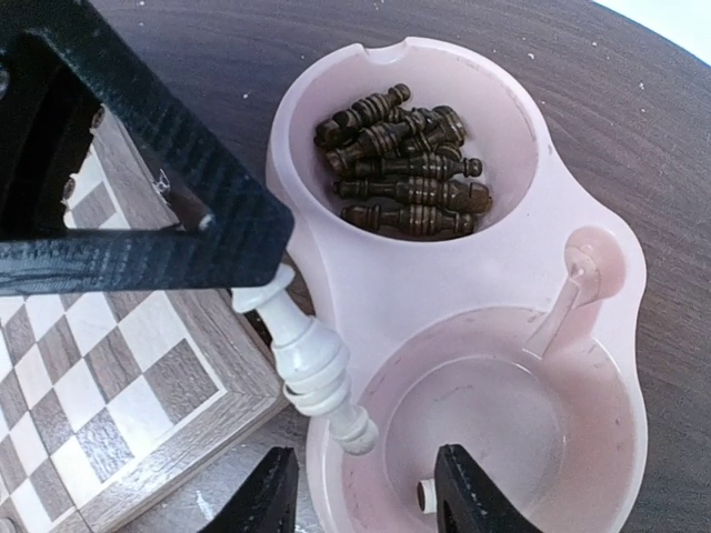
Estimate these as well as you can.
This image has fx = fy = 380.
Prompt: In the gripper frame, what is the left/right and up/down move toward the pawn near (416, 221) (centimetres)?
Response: It's 2.6 centimetres to the right and 3.1 centimetres up in the gripper's frame.

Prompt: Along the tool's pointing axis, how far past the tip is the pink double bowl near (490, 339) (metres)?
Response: Approximately 0.069 metres.

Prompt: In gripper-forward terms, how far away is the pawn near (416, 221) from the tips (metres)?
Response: About 0.117 metres, forward only.

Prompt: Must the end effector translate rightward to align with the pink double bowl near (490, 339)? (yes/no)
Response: yes

